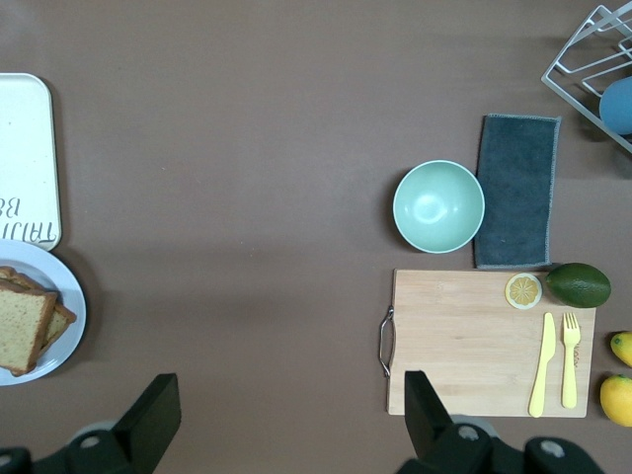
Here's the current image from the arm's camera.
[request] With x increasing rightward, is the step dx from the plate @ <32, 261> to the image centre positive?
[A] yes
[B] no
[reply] A
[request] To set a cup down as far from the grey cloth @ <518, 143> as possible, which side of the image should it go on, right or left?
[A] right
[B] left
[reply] B
